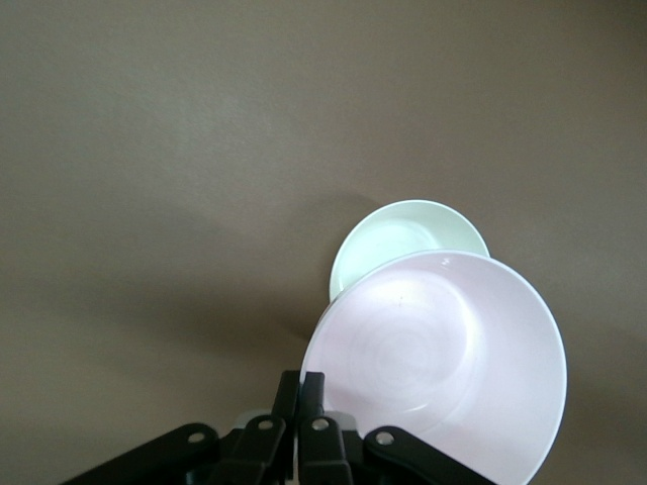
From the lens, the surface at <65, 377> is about 26.8 centimetres away.
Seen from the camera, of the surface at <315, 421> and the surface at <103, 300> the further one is the surface at <103, 300>.
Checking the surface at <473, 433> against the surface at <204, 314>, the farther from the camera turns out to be the surface at <204, 314>.
